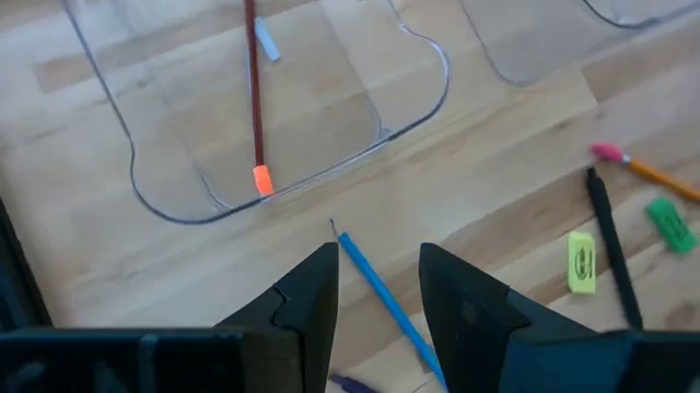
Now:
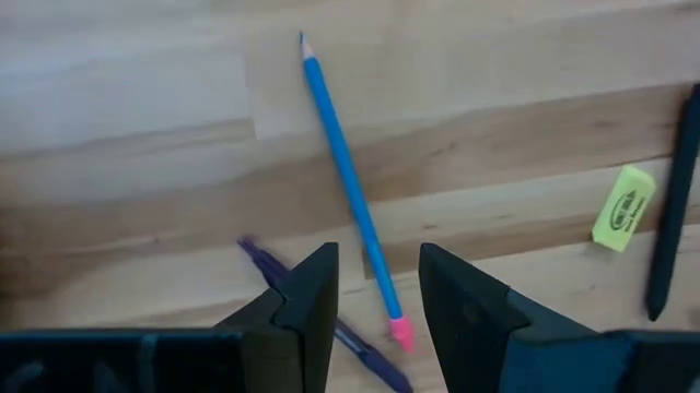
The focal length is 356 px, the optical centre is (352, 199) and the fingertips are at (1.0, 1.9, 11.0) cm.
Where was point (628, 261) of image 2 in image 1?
[602, 298]
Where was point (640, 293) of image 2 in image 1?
[622, 318]
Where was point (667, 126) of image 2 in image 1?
[584, 198]
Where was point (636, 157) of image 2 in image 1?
[572, 225]
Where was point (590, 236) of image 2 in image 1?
[568, 288]
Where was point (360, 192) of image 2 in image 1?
[401, 311]
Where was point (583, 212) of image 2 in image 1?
[556, 273]
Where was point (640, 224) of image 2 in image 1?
[597, 269]
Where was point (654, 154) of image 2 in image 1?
[583, 219]
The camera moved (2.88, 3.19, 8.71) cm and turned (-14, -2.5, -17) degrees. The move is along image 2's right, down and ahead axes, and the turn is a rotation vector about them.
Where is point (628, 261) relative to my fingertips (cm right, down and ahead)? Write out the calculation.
In image 1: (602, 298)
Lens distortion: small
With the camera's turn undone = (602, 298) rotated by (14, 2.5, 17) degrees = (583, 279)
Parallax in x = 583 - 628 = -45 px
Pixels from centre = 583 - 352 = 231 px
Depth = (focal length · move right - pixels from centre · move ahead) / parallax = (356 · 2.88 - 231 · 8.71) / (-45) = (1025.28 - 2012.01) / (-45) = -986.73 / (-45) = 21.9 cm
Right of the camera ≈ 17.3 cm
Down from the camera ≈ 3.9 cm
From the fingertips = (right, down, depth) - fingertips = (17.3, 3.9, 21.9) - (1.0, 1.9, 11.0) = (16.3, 2.0, 10.9) cm
Between the fingers? no
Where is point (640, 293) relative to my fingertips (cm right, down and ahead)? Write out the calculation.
In image 1: (622, 318)
Lens distortion: small
With the camera's turn undone = (622, 318) rotated by (14, 2.5, 17) degrees = (593, 302)
Parallax in x = 593 - 640 = -47 px
Pixels from centre = 593 - 352 = 241 px
Depth = (focal length · move right - pixels from centre · move ahead) / parallax = (356 · 2.88 - 241 · 8.71) / (-47) = (1025.28 - 2099.11) / (-47) = -1073.83 / (-47) = 22.8 cm
Right of the camera ≈ 18.7 cm
Down from the camera ≈ 6.1 cm
From the fingertips = (right, down, depth) - fingertips = (18.7, 6.1, 22.8) - (1.0, 1.9, 11.0) = (17.7, 4.2, 11.8) cm
Between the fingers? no
